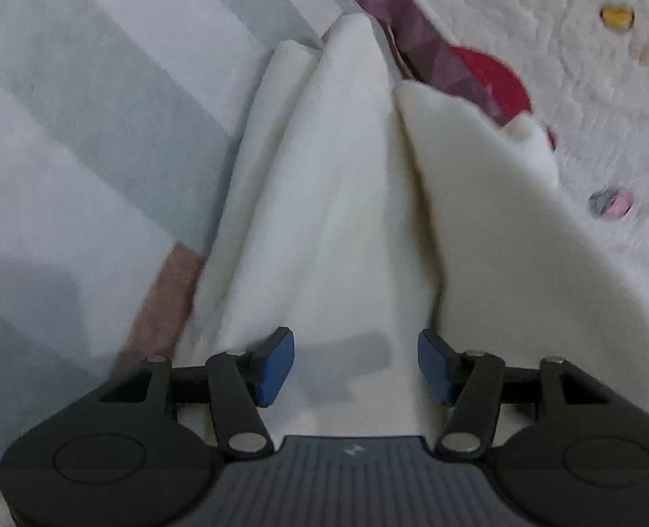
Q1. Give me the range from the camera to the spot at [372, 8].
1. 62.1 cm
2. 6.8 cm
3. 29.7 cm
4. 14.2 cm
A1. 3

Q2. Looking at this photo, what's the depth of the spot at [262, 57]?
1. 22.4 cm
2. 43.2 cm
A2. 1

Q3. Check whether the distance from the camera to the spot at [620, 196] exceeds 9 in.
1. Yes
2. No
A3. 1

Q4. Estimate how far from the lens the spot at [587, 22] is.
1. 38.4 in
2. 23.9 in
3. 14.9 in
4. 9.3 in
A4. 4

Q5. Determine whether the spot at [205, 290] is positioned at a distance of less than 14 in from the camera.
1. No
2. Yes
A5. 2

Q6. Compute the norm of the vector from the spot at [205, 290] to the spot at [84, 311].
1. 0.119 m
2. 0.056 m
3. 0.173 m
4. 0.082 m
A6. 2

